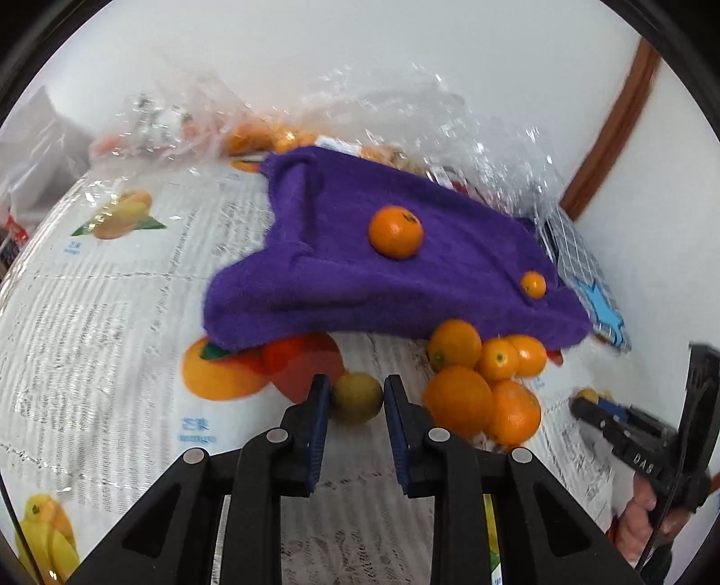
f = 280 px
The z-distance from the camera to the greenish-yellow fruit at (357, 398) is 110 mm.
The z-distance from the camera to the surface at (317, 435) is 82 mm.
The z-distance from the camera to the surface at (191, 158) is 205 mm.
The z-distance from the camera to the surface at (511, 268) is 292 mm.
The z-distance from the camera to the surface at (193, 203) is 189 mm.
The z-distance from the camera to the surface at (364, 309) is 152 mm.
Of the surface at (363, 217) and the surface at (268, 420), the one in front from the camera's view is the surface at (268, 420).
